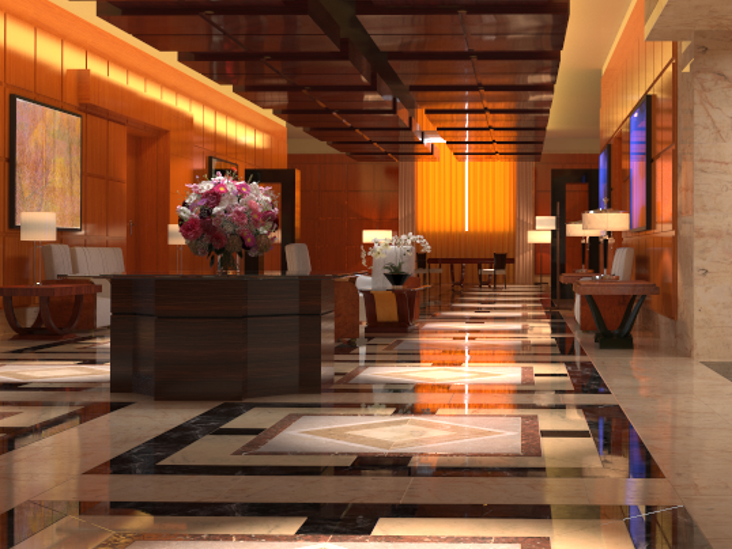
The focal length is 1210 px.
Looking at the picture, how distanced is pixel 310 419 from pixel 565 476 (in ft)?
6.64

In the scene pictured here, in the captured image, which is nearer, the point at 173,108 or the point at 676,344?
the point at 676,344

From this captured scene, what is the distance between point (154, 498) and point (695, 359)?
6.35 meters

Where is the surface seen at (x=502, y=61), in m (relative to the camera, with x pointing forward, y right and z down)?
(14.99, 1.71, -2.67)

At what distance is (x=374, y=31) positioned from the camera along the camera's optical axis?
1311cm

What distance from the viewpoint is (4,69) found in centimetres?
1332

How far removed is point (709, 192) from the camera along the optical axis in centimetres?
977

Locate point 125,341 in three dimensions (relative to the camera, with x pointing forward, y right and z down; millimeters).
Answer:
(7700, -1481, 416)

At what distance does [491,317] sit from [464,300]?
560 cm

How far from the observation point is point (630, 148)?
14.5 meters

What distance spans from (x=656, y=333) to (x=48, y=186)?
7145 millimetres

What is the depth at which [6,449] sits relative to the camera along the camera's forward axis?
5.55 m

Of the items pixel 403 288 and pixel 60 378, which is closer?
pixel 60 378

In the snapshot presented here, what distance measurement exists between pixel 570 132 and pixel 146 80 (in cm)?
1685

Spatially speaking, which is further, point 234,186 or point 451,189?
point 451,189

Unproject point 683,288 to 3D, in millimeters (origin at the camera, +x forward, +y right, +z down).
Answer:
(10412, 2794, 128)

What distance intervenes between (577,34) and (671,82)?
7.23 metres

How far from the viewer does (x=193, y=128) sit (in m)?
20.6

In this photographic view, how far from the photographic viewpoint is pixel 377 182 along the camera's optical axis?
34897 mm

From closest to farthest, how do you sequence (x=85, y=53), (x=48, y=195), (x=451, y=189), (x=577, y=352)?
(x=577, y=352)
(x=48, y=195)
(x=85, y=53)
(x=451, y=189)

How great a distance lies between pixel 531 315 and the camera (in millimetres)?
16660

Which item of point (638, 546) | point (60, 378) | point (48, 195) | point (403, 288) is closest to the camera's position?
point (638, 546)

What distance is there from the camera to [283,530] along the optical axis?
3850mm
